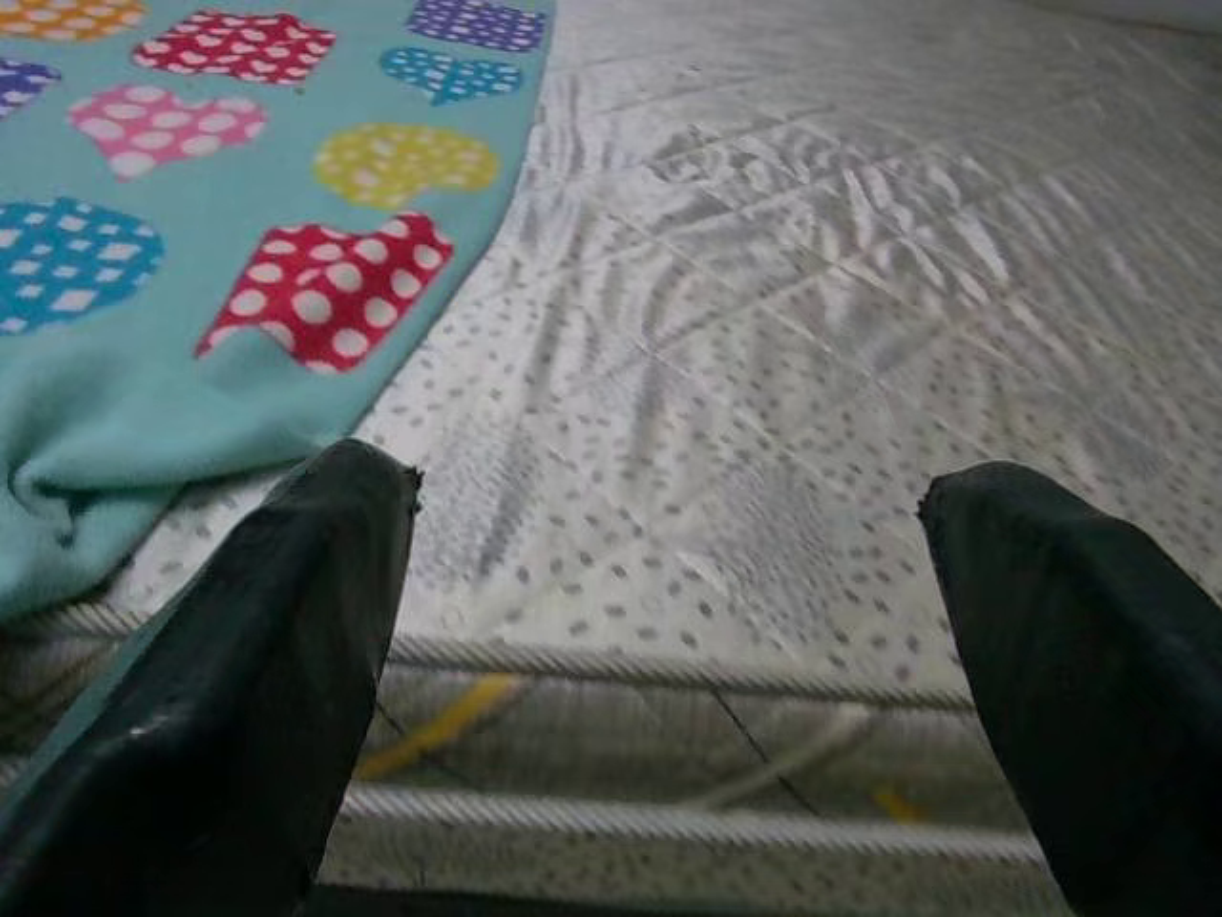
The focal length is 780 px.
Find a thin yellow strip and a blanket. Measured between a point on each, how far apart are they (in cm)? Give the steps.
Thin yellow strip: pixel (489, 688), depth ≈ 30.2 cm
Blanket: pixel (252, 190), depth ≈ 51.6 cm
Gap in the image plane ≈ 32.7 cm
Depth gap = 51.6 - 30.2 = 21.4 cm
Straight-line distance = √(gap in the image plane² + depth gap²) = √(32.7² + 21.4²) = 39.1 cm
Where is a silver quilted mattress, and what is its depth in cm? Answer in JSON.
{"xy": [829, 253], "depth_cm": 58.1}
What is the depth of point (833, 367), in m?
0.479
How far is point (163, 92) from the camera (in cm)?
59.3
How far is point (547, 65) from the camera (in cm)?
76.1
